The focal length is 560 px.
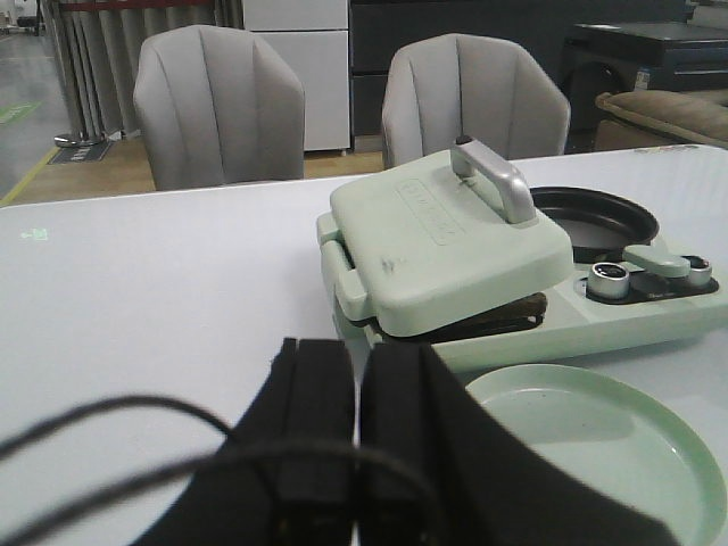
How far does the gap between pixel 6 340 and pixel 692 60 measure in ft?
6.892

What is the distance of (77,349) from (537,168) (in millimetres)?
768

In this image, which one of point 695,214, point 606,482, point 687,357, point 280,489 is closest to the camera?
point 280,489

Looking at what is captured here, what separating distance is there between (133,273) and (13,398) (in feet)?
0.703

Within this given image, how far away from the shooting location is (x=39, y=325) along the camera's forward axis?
569mm

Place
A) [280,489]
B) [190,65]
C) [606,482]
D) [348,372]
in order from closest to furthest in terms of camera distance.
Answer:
[280,489] < [348,372] < [606,482] < [190,65]

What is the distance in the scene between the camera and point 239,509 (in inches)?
2.48

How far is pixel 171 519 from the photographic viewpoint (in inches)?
2.42

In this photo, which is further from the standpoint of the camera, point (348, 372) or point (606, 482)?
point (606, 482)

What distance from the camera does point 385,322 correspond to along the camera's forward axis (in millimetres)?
427

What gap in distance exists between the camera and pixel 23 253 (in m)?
0.711

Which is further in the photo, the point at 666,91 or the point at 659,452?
the point at 666,91

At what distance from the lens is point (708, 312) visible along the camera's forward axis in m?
0.486

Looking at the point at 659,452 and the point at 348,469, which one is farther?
the point at 659,452

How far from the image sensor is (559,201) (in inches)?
26.61

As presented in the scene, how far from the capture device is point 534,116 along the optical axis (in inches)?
55.24

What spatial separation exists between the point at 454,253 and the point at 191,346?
26.9cm

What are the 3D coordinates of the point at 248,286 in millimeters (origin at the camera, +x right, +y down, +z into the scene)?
(-133, 44, 637)

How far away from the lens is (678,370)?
0.496 meters

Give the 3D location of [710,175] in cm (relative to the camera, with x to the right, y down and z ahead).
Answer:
(58.1, -12.1, 94.7)

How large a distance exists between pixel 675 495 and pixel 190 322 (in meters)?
0.442

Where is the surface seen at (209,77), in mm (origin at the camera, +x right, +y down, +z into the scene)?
(-462, -506, 1671)

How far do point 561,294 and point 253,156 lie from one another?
1.410m
